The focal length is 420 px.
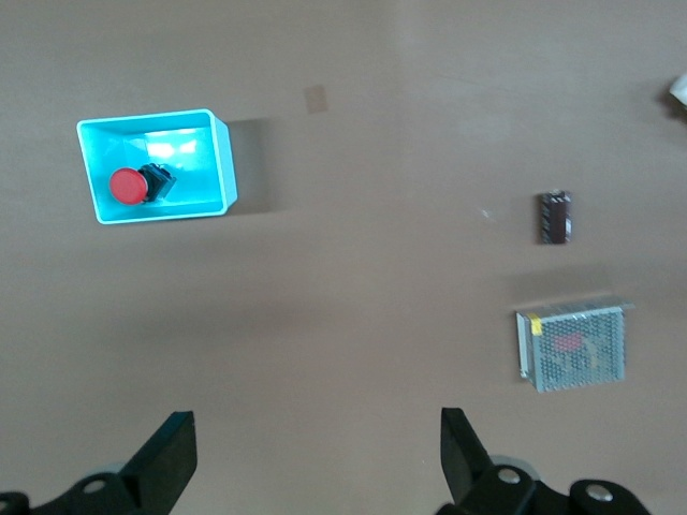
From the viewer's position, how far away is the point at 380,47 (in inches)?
18.42

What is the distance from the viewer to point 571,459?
1.928 feet

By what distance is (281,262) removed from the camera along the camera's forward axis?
528 mm

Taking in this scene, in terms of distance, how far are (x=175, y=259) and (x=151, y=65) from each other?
229mm

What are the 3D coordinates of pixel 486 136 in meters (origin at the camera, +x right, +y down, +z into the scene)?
(0.165, -0.148, 0.489)

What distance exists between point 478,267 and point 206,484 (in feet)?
1.63

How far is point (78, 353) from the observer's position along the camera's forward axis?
1.843 feet

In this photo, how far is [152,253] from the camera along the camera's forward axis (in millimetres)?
528

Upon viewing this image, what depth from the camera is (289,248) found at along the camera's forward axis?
1.717 feet

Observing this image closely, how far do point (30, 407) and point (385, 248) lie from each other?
546 mm

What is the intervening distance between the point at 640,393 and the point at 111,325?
721 mm

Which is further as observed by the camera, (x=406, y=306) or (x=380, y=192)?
(x=406, y=306)

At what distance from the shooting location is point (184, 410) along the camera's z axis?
0.58 metres

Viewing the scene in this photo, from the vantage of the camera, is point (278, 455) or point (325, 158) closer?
point (325, 158)

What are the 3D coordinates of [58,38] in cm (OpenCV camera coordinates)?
(-32.8, -25.5, 47.0)

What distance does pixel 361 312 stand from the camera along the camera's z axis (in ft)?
1.78

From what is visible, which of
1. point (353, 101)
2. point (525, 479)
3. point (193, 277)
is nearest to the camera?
point (525, 479)
